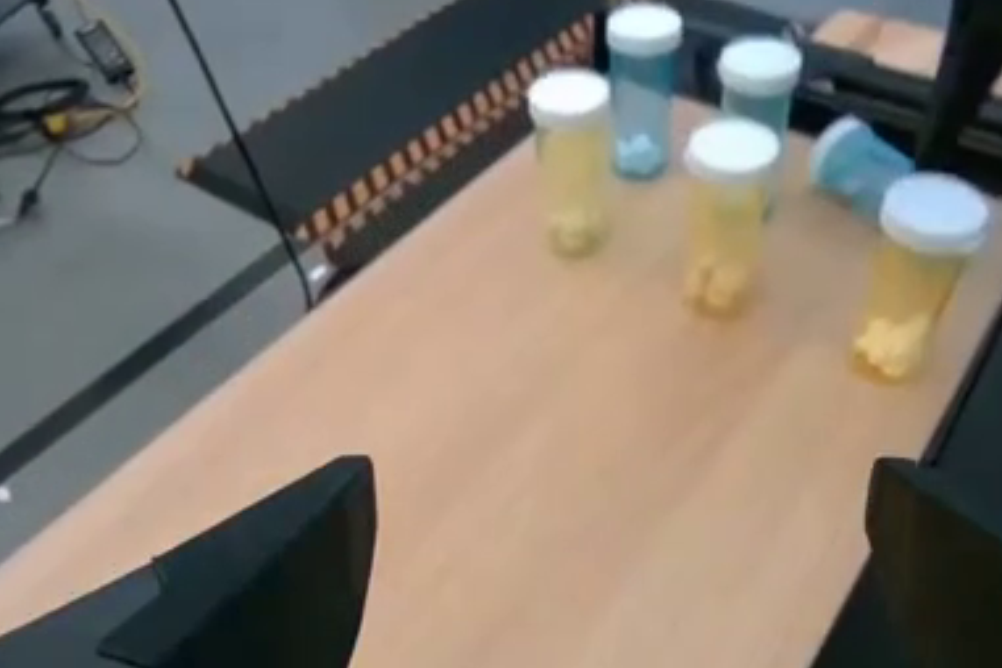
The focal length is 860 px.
An instruction says 'move ___ from the white cap seen at (937, 209) to reach the blue bottle seen at (645, 24)' in the camera's view. Which word would make it wrong, left or right?
=> right
Reading across the image the way English is read, which one comes earlier, the translucent yellow medicine bottle seen at (569, 98) or the white cap seen at (937, 209)?
=> the translucent yellow medicine bottle
